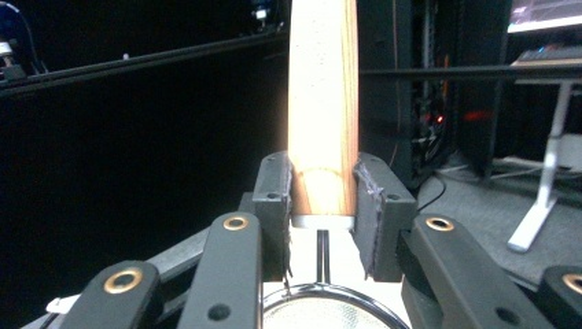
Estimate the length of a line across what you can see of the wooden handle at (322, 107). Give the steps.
Real span: about 2.5 cm
Endpoints: (288, 107), (356, 107)
Apparent span = 356 - 288 = 68 px
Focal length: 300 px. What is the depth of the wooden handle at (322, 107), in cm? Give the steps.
Depth = focal length * real span / apparent span = 300 * 2.5 / 68 = 11.0 cm
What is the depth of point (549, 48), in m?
1.168
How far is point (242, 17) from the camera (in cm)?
118.6
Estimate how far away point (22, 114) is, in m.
0.780
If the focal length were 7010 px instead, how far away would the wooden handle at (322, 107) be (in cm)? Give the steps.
Depth = focal length * real span / apparent span = 7010 * 2.5 / 68 = 257.7 cm
